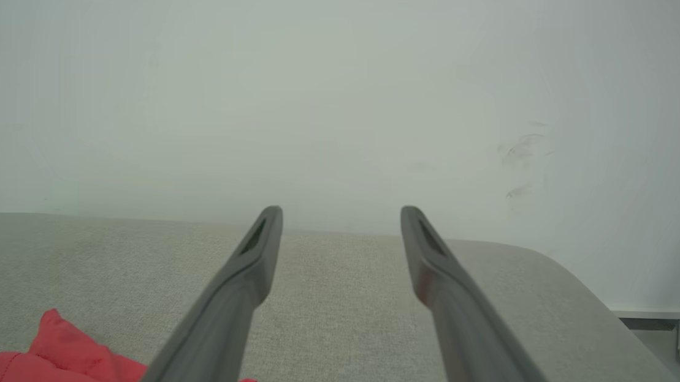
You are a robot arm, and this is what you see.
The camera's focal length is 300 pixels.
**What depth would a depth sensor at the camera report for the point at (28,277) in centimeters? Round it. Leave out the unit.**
34

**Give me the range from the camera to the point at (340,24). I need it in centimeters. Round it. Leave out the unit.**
54

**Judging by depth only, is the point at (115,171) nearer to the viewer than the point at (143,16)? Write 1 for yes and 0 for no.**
0

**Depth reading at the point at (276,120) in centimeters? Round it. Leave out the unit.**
61

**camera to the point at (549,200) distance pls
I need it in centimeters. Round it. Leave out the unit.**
64

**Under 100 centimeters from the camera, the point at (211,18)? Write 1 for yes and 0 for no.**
1

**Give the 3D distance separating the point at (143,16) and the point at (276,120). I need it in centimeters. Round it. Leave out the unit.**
31

